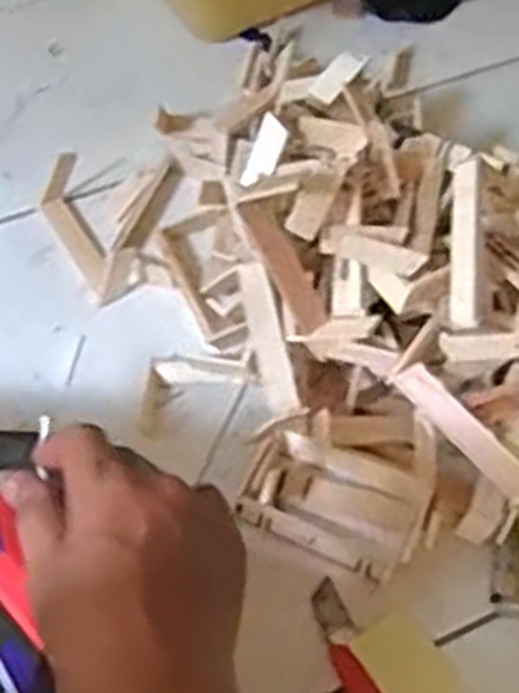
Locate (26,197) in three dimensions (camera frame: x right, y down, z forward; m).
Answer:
(-0.173, -0.112, 0.773)

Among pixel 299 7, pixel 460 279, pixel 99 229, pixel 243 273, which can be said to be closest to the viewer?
pixel 460 279

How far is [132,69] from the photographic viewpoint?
825mm

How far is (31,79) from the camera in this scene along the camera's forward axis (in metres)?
0.841

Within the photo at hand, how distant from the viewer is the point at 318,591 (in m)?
0.627

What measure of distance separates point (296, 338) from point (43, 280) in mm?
203

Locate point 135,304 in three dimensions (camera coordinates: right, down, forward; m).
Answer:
(-0.086, -0.030, 0.730)

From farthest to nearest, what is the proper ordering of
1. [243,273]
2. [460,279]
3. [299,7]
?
[299,7]
[243,273]
[460,279]

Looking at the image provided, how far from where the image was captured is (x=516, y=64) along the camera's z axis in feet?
2.775

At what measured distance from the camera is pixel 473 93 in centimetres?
82.9

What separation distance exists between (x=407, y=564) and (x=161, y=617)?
0.261m

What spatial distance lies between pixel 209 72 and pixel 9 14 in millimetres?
193

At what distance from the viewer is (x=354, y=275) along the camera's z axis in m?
0.620

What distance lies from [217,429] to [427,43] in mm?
393

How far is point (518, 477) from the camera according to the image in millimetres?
600

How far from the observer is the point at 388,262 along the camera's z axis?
1.984ft

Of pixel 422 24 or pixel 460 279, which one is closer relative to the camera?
pixel 460 279

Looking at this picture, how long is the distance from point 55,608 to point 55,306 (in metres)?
0.357

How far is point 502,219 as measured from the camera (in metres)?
0.647

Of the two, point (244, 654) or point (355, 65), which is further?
point (355, 65)

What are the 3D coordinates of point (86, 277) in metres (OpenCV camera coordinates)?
(-0.124, -0.050, 0.747)

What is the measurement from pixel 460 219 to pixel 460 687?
10.48 inches

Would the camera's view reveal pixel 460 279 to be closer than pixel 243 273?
Yes
